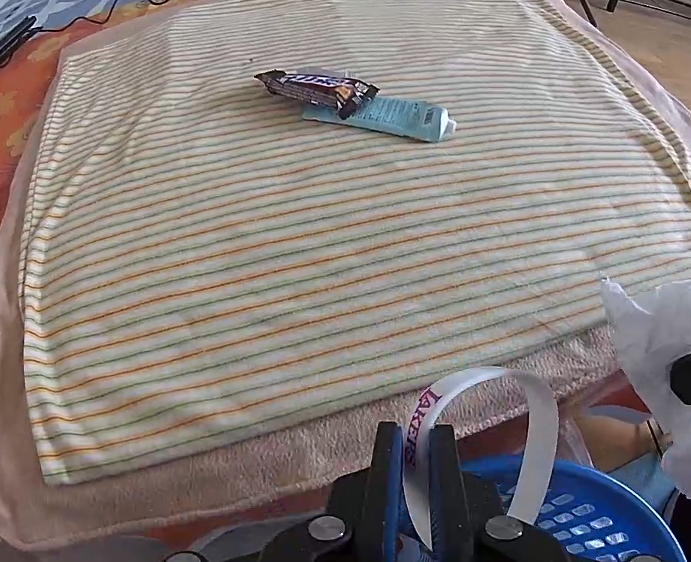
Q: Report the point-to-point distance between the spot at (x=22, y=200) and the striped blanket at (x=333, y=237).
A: 24.6 cm
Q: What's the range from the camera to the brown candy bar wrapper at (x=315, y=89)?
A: 31.0 cm
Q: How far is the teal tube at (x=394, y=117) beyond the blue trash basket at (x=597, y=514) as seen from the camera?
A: 6.7 cm
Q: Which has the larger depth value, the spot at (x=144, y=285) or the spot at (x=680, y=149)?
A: the spot at (x=680, y=149)
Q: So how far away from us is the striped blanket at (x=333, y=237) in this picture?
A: 25.9 cm
